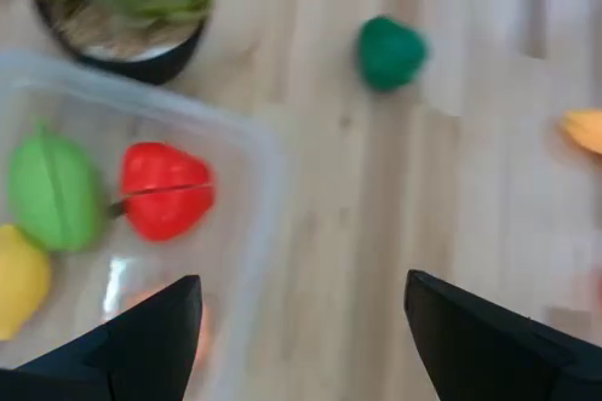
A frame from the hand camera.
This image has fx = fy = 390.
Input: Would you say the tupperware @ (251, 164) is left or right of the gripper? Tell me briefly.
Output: Compared with the jaws, the tupperware @ (251, 164) is off to the left.
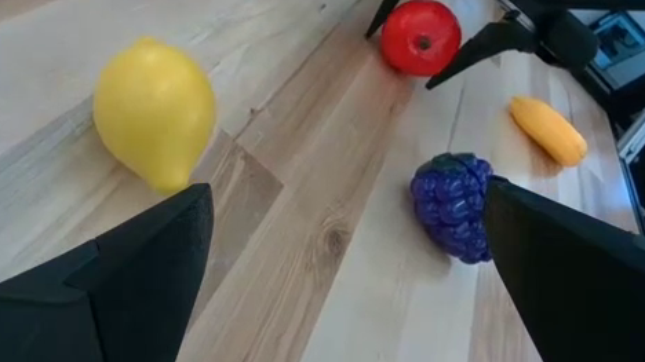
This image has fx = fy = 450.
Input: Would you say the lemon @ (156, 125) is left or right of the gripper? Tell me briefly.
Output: Compared with the jaws, the lemon @ (156, 125) is off to the left.
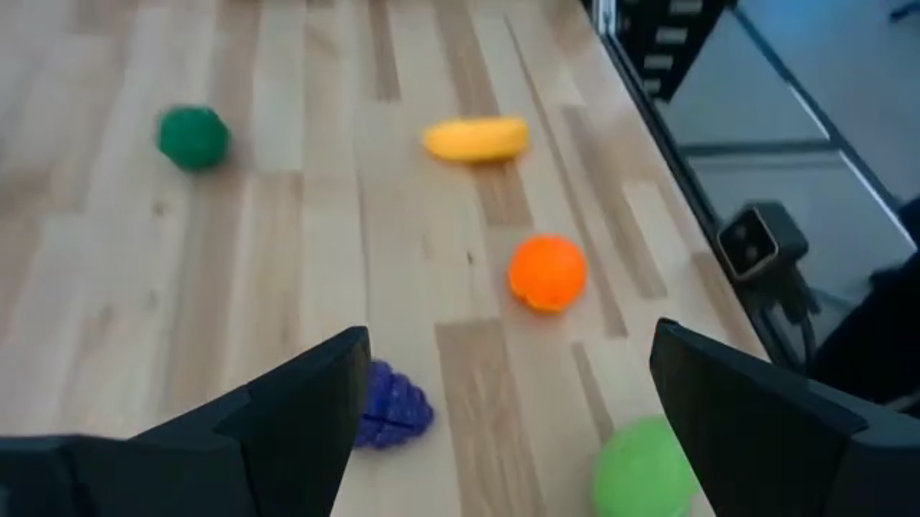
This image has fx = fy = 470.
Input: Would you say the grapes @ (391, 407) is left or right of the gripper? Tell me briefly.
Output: Compared with the jaws, the grapes @ (391, 407) is off to the left.
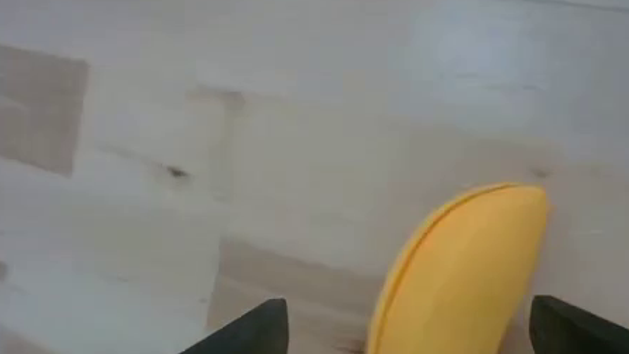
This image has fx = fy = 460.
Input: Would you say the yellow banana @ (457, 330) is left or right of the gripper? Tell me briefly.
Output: Compared with the jaws, the yellow banana @ (457, 330) is off to the right.
